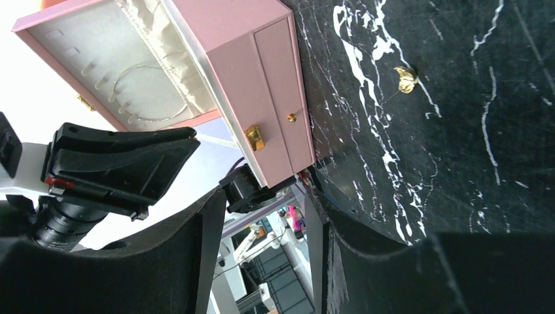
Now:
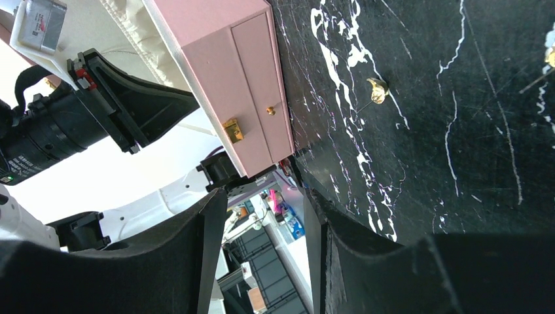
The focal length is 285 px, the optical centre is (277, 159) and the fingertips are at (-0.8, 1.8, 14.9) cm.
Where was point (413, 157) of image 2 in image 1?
[446, 148]
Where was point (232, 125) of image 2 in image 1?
[253, 132]
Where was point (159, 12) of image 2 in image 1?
[185, 23]
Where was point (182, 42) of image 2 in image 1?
[207, 48]
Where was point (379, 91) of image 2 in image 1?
[407, 80]
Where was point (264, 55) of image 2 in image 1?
[286, 61]
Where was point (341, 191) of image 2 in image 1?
[365, 198]
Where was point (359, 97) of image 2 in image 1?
[385, 91]
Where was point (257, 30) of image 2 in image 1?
[278, 36]
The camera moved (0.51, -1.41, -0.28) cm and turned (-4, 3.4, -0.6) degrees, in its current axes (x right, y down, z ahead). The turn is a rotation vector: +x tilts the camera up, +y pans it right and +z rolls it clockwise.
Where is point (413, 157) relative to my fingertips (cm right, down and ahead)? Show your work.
Match in image 1: (446, 148)
Lens distortion: small
Corrected for the turn = (446, 148) rotated by (4, -3.4, 0.6) degrees = (425, 130)
Disparity in y = 130 - 157 = -27 px
Pixels from centre = 130 - 159 = -29 px
Depth = (focal length · move down - pixels from centre · move ahead) / disparity = (285 · (-1.41) - (-29) · (-0.28)) / (-27) = (-401.85 - 8.12) / (-27) = -409.97 / (-27) = 15.2 cm
Right of the camera = (x - centre x) · depth / focal length = (413 - 277) · 15.2 / 285 = 7.3 cm
Down from the camera = (y - centre y) · depth / focal length = (157 - 159) · 15.2 / 285 = -0.1 cm
From the fingertips = (right, down, depth) - fingertips = (7.3, -0.1, 15.2) - (-0.8, 1.8, 14.9) = (8.1, -1.9, 0.3) cm
Would the fingertips close on that exact spot? no
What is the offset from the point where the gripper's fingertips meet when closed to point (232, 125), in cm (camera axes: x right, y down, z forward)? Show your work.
Match in image 1: (253, 132)
Lens distortion: small
Corrected for the turn = (253, 132) rotated by (4, -3.4, 0.6) degrees = (236, 111)
Disparity in y = 111 - 125 = -14 px
Pixels from centre = 111 - 159 = -48 px
Depth = (focal length · move down - pixels from centre · move ahead) / disparity = (285 · (-1.41) - (-48) · (-0.28)) / (-14) = (-401.85 - 13.44) / (-14) = -415.29 / (-14) = 29.7 cm
Right of the camera = (x - centre x) · depth / focal length = (232 - 277) · 29.7 / 285 = -4.7 cm
Down from the camera = (y - centre y) · depth / focal length = (125 - 159) · 29.7 / 285 = -3.5 cm
From the fingertips = (right, down, depth) - fingertips = (-4.7, -3.5, 29.7) - (-0.8, 1.8, 14.9) = (-3.9, -5.3, 14.8) cm
Would the fingertips close on that exact spot? no
